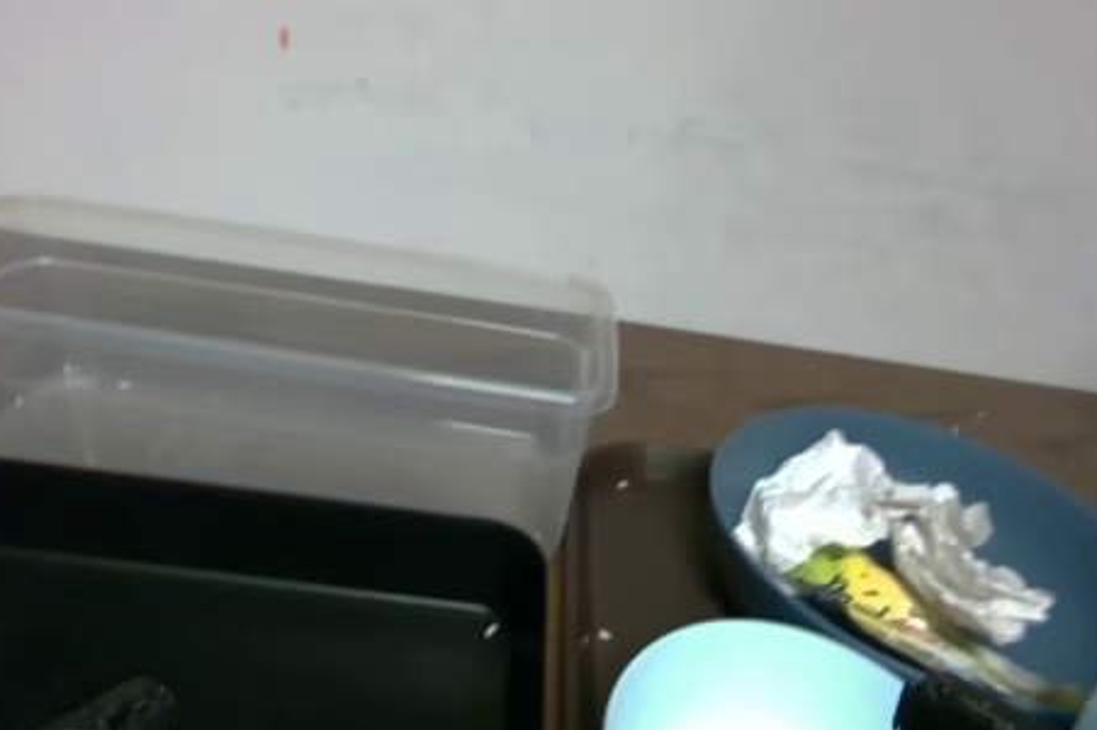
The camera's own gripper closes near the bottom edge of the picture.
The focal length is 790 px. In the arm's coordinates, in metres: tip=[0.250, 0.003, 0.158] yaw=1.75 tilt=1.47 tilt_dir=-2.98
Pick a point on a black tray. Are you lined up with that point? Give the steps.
Black tray: at (117, 607)
Spot straight below the gripper: below the image
Gap right in the image: about -0.142 m
Gap up in the image: about 0.167 m
Image right, in the arm's axes = (cos(yaw), sin(yaw)) = (cos(1.75), sin(1.75)) = (-0.178, 0.984)
Image up, in the arm's axes = (-sin(yaw), cos(yaw)) = (-0.984, -0.178)
Move = gap right * image right + gap up * image up = -0.142 * (-0.178, 0.984) + 0.167 * (-0.984, -0.178) = (-0.139, -0.169) m
Goal = tip + move = (0.250, 0.003) + (-0.139, -0.169) = (0.111, -0.166) m
Length of the move = sqrt((-0.139)^2 + (-0.169)^2) = 0.219 m
Lined up (within 0.02 m)? 0.219 >= 0.02, so no
